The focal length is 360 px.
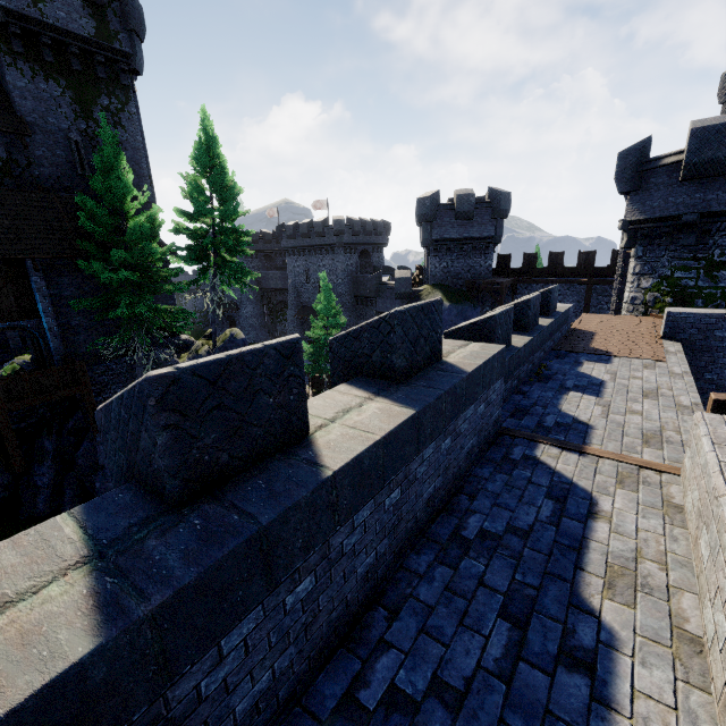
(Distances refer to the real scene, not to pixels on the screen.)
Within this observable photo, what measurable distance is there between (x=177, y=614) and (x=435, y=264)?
2988 cm

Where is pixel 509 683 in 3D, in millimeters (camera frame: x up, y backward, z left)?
(-2592, -2936, -1188)

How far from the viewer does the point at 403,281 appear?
29.4 metres

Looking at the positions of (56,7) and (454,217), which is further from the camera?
(454,217)

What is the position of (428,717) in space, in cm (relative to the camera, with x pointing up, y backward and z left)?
(-267, -273, -49)

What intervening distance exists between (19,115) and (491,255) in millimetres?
29851

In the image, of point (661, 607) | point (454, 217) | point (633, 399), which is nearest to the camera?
point (661, 607)

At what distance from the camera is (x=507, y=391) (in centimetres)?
831

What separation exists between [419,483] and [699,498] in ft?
10.4

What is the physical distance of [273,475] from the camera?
9.43ft

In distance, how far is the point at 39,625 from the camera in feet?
5.74

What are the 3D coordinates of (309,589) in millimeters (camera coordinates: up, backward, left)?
(-1770, -2840, 422)

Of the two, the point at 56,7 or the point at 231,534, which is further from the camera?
the point at 56,7

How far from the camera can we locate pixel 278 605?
8.46ft

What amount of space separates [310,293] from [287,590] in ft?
158

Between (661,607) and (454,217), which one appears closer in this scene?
(661,607)

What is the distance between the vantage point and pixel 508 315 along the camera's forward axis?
8508 millimetres

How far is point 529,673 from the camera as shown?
2984mm

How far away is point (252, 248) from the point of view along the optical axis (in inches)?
2234

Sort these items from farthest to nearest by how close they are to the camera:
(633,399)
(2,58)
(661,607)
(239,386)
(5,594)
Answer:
1. (2,58)
2. (633,399)
3. (661,607)
4. (239,386)
5. (5,594)

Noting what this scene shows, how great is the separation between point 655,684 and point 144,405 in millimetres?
4381

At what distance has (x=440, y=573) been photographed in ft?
12.9

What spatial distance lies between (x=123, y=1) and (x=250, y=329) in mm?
40821
